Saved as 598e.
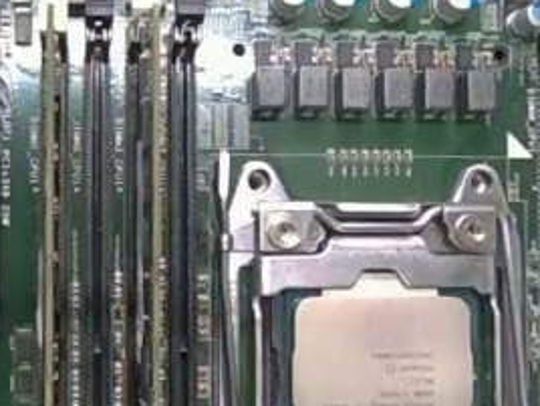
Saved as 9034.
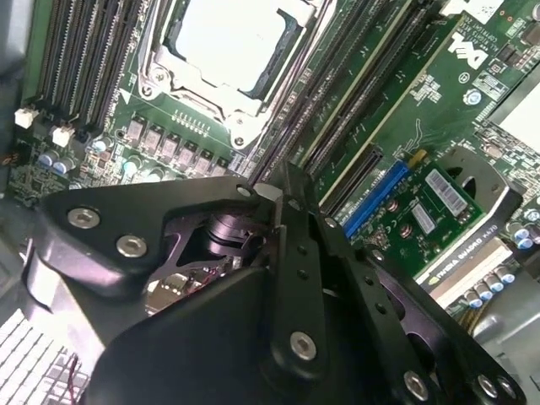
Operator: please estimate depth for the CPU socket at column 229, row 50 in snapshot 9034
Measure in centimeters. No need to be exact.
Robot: 16 centimetres
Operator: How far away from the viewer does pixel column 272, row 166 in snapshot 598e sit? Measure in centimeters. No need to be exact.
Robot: 20 centimetres
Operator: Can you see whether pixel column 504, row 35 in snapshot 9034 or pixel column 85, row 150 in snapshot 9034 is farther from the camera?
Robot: pixel column 85, row 150 in snapshot 9034
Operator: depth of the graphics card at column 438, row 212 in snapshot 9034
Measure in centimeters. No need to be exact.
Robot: 15 centimetres
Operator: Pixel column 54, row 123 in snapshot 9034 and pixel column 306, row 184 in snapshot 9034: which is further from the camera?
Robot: pixel column 54, row 123 in snapshot 9034
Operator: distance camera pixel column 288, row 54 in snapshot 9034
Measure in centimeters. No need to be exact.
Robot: 16 centimetres
